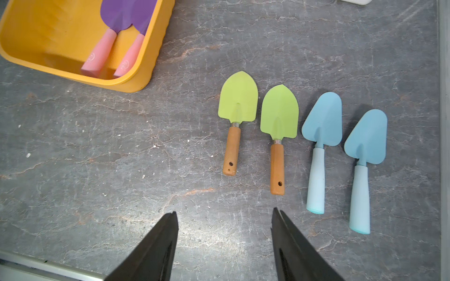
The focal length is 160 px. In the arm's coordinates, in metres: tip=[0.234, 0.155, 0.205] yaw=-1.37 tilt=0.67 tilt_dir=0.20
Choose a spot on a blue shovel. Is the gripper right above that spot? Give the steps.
Blue shovel: at (364, 146)
Going straight down, the gripper lands at: (222, 189)
Error right in the image ≈ 0.260 m
Error up in the image ≈ 0.075 m
Image right, in the arm's axes = (cos(yaw), sin(yaw)) = (cos(-1.37), sin(-1.37)) = (0.199, -0.980)
Image up, in the arm's axes = (-sin(yaw), cos(yaw)) = (0.980, 0.199)
Move = error right × image right + error up × image up = 0.260 × (0.199, -0.980) + 0.075 × (0.980, 0.199) = (0.125, -0.240) m
Target = tip + move = (0.234, 0.155) + (0.125, -0.240) = (0.359, -0.085) m
Distance to move = √(0.125² + (-0.240)²) = 0.271 m
Lined up (within 0.02 m)? 0.271 ≥ 0.02, so no
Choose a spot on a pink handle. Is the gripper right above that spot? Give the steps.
Pink handle: at (91, 68)
Going straight down, the gripper lands at: (222, 189)
Error right in the image ≈ -0.236 m
Error up in the image ≈ 0.196 m
Image right, in the arm's axes = (cos(yaw), sin(yaw)) = (cos(-1.37), sin(-1.37)) = (0.199, -0.980)
Image up, in the arm's axes = (-sin(yaw), cos(yaw)) = (0.980, 0.199)
Move = error right × image right + error up × image up = -0.236 × (0.199, -0.980) + 0.196 × (0.980, 0.199) = (0.145, 0.270) m
Target = tip + move = (0.234, 0.155) + (0.145, 0.270) = (0.379, 0.425) m
Distance to move = √(0.145² + 0.270²) = 0.306 m
Lined up (within 0.02 m)? 0.306 ≥ 0.02, so no
